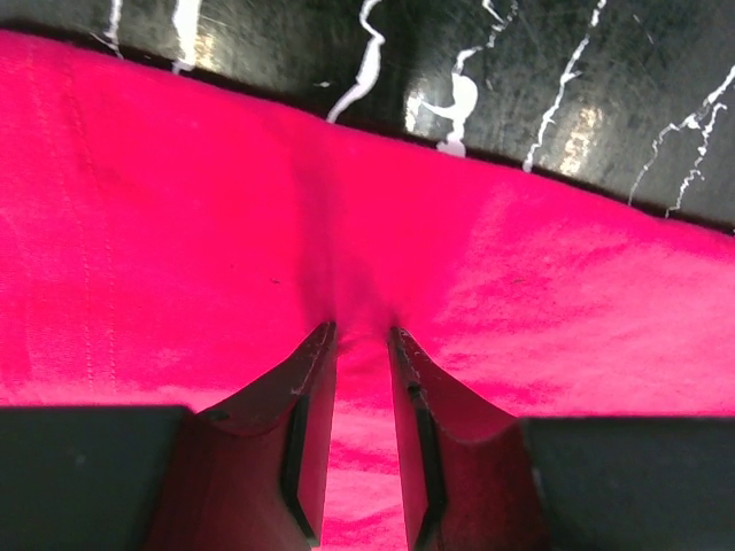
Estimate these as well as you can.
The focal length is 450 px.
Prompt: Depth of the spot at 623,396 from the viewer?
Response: 18.4cm.

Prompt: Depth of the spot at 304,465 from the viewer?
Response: 7.7cm.

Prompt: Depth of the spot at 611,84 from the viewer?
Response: 11.5cm.

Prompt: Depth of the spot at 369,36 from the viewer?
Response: 10.5cm.

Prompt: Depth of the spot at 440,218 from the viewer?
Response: 13.1cm.

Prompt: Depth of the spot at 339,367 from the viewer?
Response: 16.0cm.

